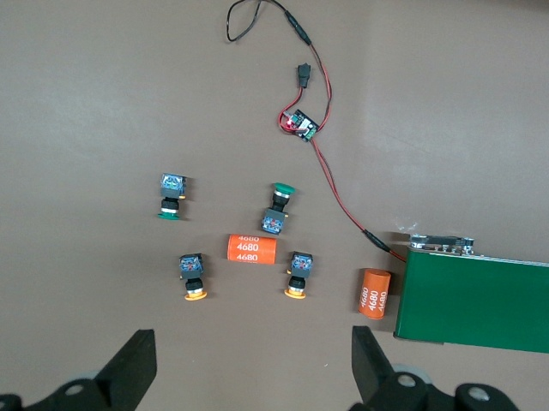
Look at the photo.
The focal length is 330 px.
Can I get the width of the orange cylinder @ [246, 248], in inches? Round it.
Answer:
2 in or so.
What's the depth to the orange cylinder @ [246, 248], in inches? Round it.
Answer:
Roughly 22 in.
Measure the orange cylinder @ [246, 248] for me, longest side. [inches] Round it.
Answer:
Looks like 3 in.
